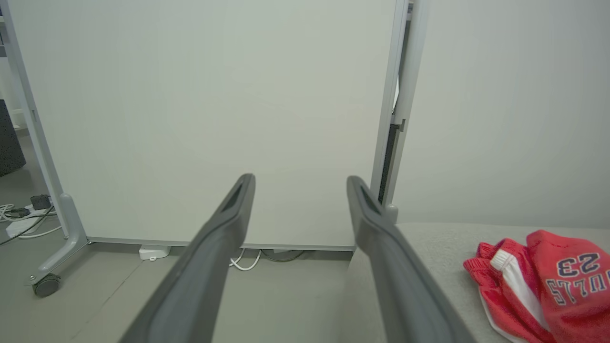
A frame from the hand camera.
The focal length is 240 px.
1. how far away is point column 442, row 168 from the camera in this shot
Approximately 66.2 cm
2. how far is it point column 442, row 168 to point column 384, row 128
Approximately 21.2 cm
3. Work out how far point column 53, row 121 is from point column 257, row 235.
Approximately 67.0 cm
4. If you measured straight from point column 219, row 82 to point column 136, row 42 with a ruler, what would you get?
Approximately 21.7 cm
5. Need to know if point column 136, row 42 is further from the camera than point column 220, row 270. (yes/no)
Yes
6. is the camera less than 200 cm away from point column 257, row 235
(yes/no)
Yes
